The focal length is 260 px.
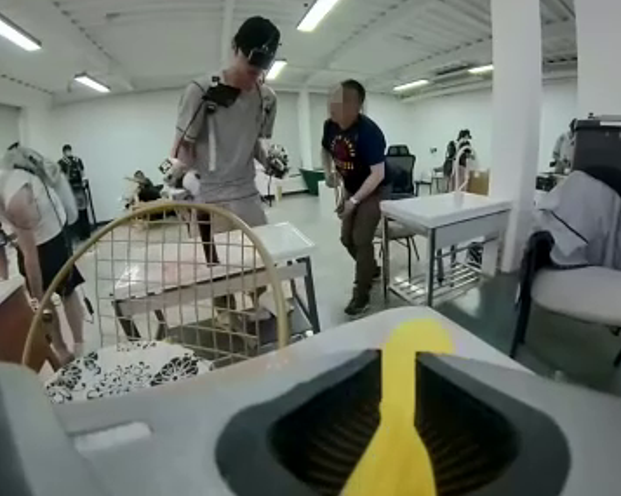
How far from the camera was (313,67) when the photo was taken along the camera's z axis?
14.477ft

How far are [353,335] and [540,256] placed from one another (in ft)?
2.272

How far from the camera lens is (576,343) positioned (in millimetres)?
722

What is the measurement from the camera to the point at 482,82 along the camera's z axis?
361.9 cm

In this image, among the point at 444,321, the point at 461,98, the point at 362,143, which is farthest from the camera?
the point at 461,98

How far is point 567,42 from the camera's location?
186.0 cm

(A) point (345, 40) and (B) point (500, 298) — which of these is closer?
(B) point (500, 298)

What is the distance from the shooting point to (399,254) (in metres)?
2.516

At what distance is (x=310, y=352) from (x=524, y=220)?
169.0cm

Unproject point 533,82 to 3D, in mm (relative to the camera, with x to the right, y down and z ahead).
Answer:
(1213, -958, 957)

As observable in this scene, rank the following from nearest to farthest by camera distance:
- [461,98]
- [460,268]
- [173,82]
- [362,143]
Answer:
[362,143] < [460,268] < [461,98] < [173,82]

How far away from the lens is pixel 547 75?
2.656 meters

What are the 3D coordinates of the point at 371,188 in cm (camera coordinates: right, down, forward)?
(36.8, -36.8, 156.9)

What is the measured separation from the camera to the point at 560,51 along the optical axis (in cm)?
214.3

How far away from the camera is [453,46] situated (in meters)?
3.040

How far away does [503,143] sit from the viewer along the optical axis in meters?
1.195

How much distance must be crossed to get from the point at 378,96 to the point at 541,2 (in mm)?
3507

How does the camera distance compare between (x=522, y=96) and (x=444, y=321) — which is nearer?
(x=444, y=321)

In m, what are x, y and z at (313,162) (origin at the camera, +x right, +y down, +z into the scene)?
(0.026, -1.853, 5.634)

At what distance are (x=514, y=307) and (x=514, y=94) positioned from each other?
1240 millimetres

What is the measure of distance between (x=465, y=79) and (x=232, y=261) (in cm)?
529.3

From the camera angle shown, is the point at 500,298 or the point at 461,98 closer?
the point at 500,298

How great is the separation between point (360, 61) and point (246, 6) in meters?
2.525
